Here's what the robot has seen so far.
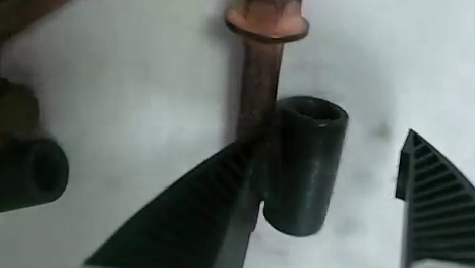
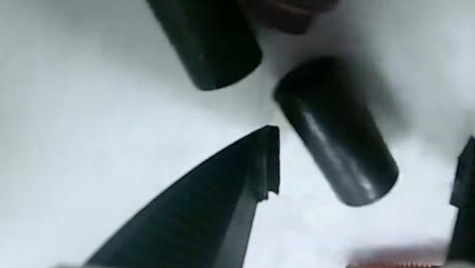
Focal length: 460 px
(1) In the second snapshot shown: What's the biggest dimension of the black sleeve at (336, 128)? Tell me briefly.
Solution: close to 39mm
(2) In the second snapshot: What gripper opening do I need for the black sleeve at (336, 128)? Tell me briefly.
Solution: It's about 19mm across.
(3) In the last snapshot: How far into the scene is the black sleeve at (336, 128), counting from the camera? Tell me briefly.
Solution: Its depth is about 110mm.
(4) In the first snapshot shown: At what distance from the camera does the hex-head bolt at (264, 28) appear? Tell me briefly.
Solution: The depth is 121mm.
